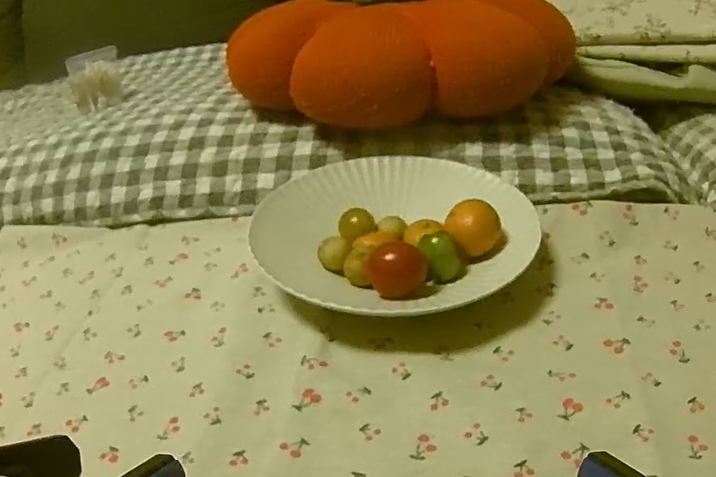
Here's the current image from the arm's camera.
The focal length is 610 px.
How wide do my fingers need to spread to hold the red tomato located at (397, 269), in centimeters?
3.8

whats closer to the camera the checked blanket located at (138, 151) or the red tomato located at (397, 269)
red tomato

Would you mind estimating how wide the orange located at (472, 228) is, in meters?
0.035

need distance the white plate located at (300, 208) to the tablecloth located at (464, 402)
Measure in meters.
0.217

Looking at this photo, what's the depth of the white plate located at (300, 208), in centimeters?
46.6

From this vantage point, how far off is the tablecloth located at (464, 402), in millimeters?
333

